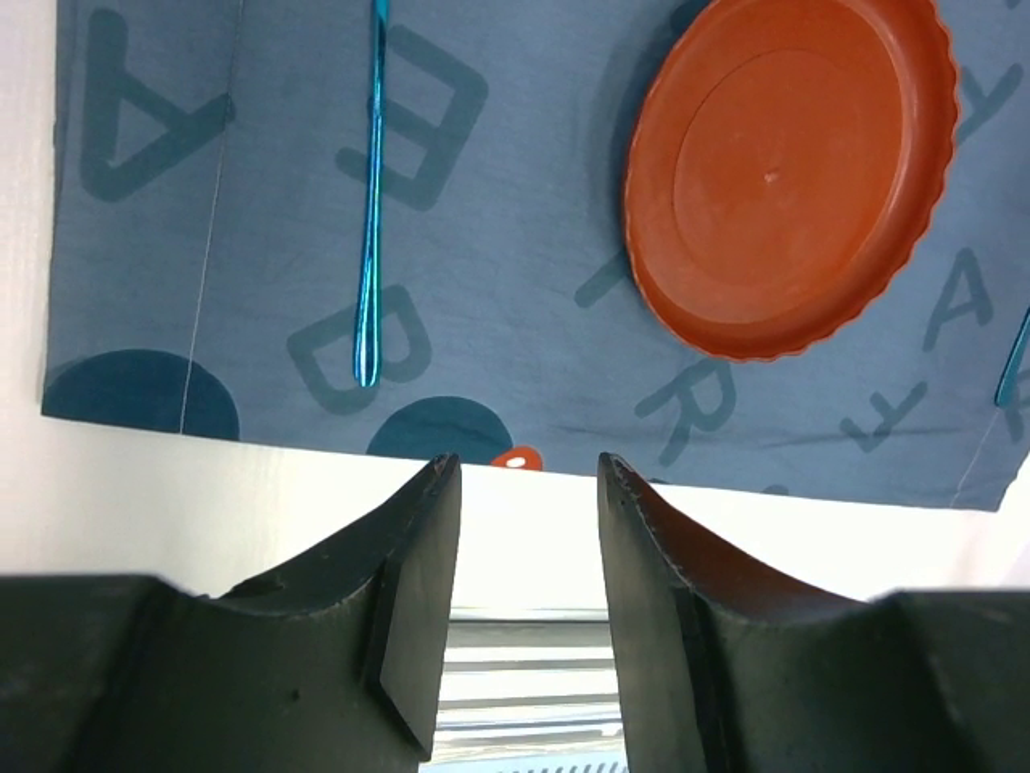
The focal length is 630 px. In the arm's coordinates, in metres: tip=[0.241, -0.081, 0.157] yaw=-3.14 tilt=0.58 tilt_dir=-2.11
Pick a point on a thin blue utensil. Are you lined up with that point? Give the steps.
Thin blue utensil: at (370, 314)
Where the gripper would land: (425, 318)
Gap right in the picture ~ -0.023 m
Gap up in the picture ~ 0.004 m
Picture right, in the arm's axes = (cos(yaw), sin(yaw)) = (cos(-3.14), sin(-3.14)) = (-1.000, -0.002)
Picture up, in the arm's axes = (-sin(yaw), cos(yaw)) = (0.002, -1.000)
Move = gap right * picture right + gap up * picture up = -0.023 * (-1.000, -0.002) + 0.004 * (0.002, -1.000) = (0.023, -0.004) m
New position = tip + move = (0.241, -0.081) + (0.023, -0.004) = (0.264, -0.085) m
Length of the move = sqrt(0.023**2 + (-0.004)**2) = 0.023 m
Lined up (within 0.02 m)? 0.023 >= 0.02, so no
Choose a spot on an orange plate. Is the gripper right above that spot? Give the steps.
Orange plate: at (792, 152)
Where the gripper would land: (425, 318)
Gap right in the picture ~ 0.174 m
Gap up in the picture ~ 0.067 m
Picture right, in the arm's axes = (cos(yaw), sin(yaw)) = (cos(-3.14), sin(-3.14)) = (-1.000, -0.002)
Picture up, in the arm's axes = (-sin(yaw), cos(yaw)) = (0.002, -1.000)
Move = gap right * picture right + gap up * picture up = 0.174 * (-1.000, -0.002) + 0.067 * (0.002, -1.000) = (-0.174, -0.067) m
New position = tip + move = (0.241, -0.081) + (-0.174, -0.067) = (0.067, -0.148) m
Length of the move = sqrt((-0.174)**2 + (-0.067)**2) = 0.186 m
Lined up (within 0.02 m)? 0.186 >= 0.02, so no
